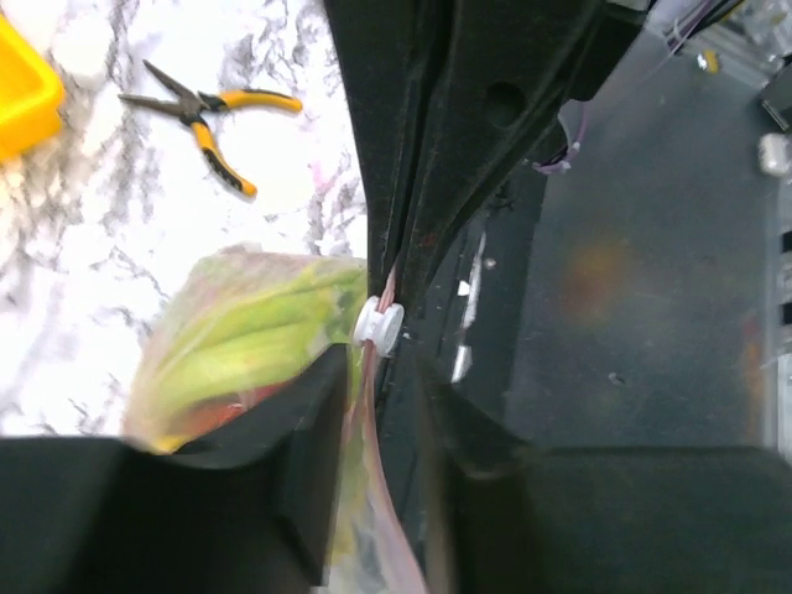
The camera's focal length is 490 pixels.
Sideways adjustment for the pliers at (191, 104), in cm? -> left: 18.8 centimeters
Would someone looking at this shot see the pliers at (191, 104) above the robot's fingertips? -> yes
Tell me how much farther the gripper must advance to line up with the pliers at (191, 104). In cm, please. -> 35.0 centimeters
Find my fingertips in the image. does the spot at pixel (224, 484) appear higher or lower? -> lower
